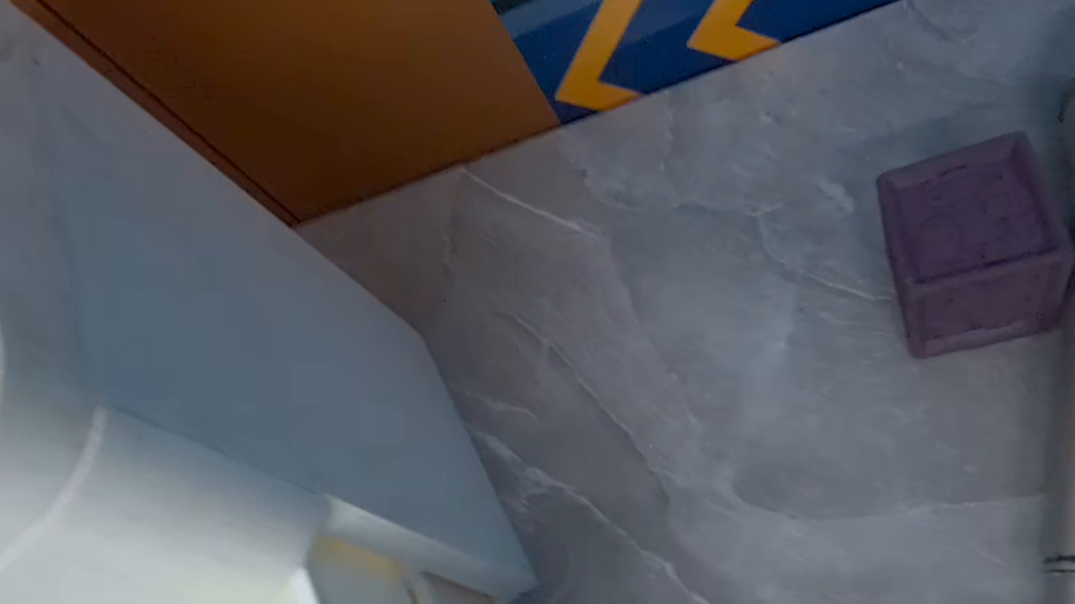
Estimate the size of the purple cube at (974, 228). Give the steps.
Actual size ≈ 7.3 cm
Edges: (956, 150), (1001, 340)
Size in the image = √((1001 − 956)² + (340 − 150)²) = 195 px
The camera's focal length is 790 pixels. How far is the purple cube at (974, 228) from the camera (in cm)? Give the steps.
Depth = focal length × actual size ÷ size in the image = 790 × 7.3 ÷ 195 = 29.6 cm
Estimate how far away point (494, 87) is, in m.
0.470
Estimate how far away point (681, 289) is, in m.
0.398
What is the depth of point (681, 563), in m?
0.346
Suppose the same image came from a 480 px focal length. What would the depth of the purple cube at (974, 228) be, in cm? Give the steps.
Depth = focal length × actual size ÷ size in the image = 480 × 7.3 ÷ 195 = 18.0 cm
